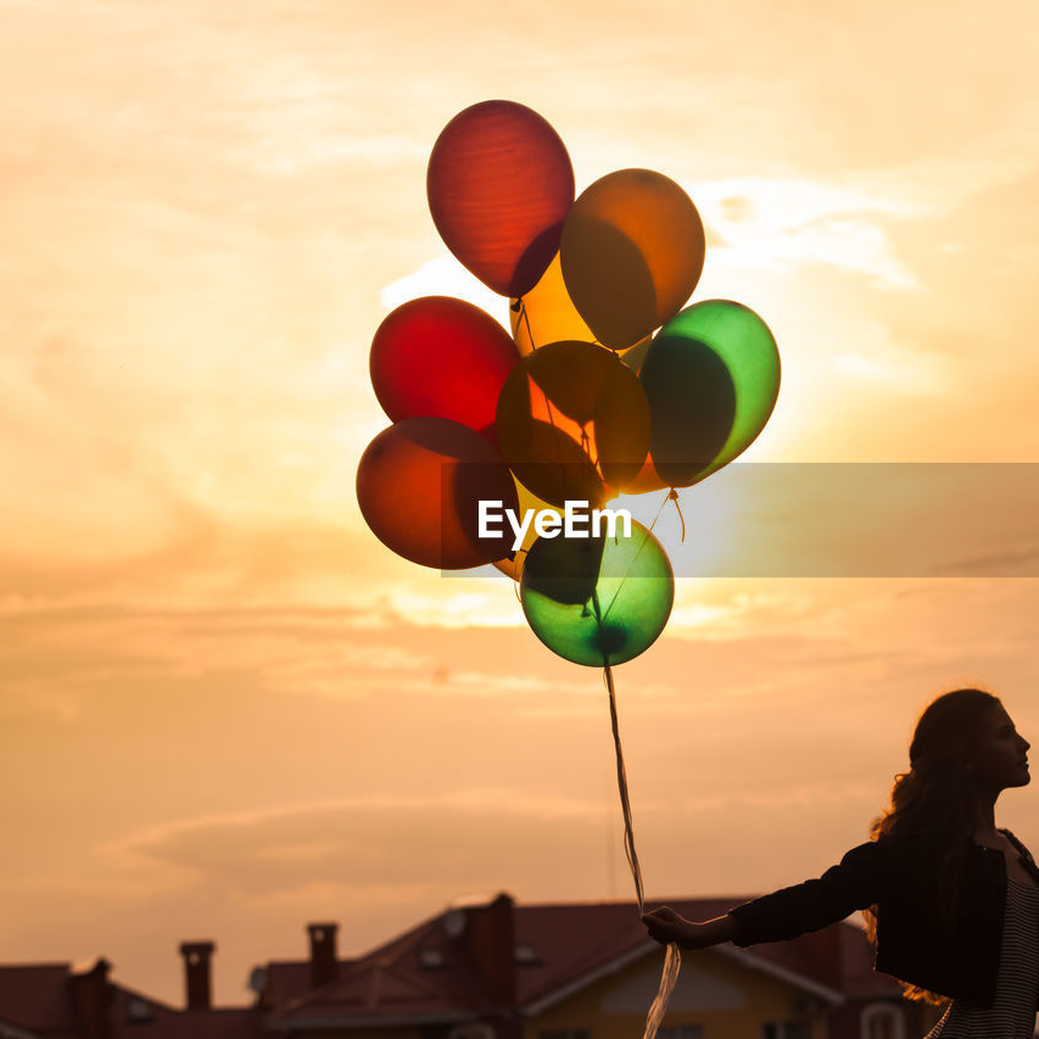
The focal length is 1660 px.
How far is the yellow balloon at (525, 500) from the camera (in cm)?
503.5
